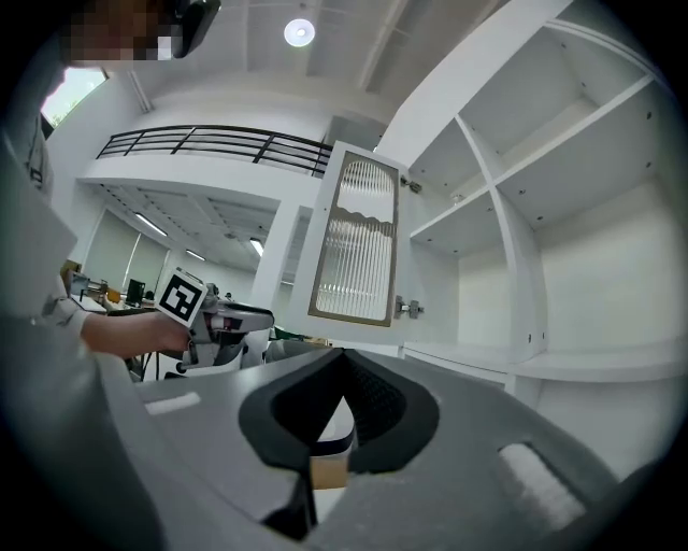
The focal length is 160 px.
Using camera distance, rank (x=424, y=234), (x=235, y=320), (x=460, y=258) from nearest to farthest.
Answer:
(x=235, y=320) < (x=424, y=234) < (x=460, y=258)

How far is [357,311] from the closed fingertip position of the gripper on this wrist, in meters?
0.285

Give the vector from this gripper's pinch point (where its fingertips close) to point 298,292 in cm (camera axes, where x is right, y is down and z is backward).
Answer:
(-9.7, -0.8, -25.2)

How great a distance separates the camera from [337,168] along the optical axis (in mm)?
466

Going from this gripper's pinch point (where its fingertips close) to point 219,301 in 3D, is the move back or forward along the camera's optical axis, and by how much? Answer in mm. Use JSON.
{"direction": "forward", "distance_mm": 137}

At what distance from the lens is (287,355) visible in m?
0.783

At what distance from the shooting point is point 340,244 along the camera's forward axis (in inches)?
16.26

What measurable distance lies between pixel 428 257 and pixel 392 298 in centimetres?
19.0

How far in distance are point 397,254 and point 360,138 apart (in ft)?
11.500

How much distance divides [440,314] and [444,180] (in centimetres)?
52.8

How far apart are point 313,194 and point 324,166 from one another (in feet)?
2.416

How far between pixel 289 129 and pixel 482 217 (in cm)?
328.8

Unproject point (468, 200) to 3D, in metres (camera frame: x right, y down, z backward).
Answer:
(0.262, -0.151, -0.279)

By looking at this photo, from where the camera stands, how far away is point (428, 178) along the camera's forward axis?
0.556 meters

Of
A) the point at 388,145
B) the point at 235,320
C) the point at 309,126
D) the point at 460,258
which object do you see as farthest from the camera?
the point at 309,126

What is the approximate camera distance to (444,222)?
0.361 metres

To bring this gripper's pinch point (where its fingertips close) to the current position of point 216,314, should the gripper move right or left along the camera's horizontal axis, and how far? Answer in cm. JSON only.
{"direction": "left", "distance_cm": 19.4}

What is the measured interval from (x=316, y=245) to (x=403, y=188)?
0.377m

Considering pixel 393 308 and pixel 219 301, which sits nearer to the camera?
pixel 219 301

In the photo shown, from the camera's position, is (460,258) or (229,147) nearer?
(460,258)

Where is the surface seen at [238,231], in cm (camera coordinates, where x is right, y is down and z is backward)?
(-199.5, -75.7, -270.0)

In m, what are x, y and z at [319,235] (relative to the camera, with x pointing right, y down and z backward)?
(-0.062, -0.094, -0.403)

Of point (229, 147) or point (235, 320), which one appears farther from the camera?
point (229, 147)

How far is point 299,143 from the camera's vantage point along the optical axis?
1936mm

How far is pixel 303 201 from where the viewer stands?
1585mm

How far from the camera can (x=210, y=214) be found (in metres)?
2.097

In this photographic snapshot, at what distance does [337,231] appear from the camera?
41.9 centimetres
